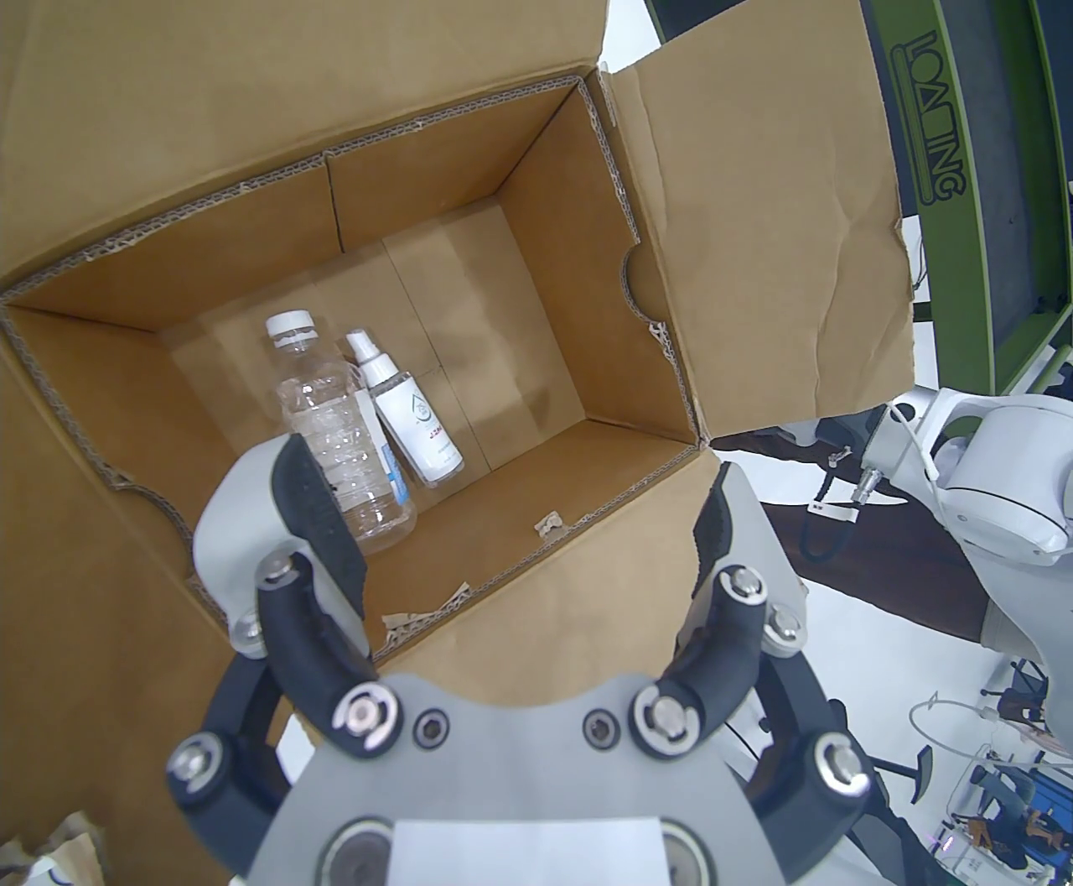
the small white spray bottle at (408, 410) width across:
3.6 centimetres
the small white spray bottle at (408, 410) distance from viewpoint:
31.6 centimetres
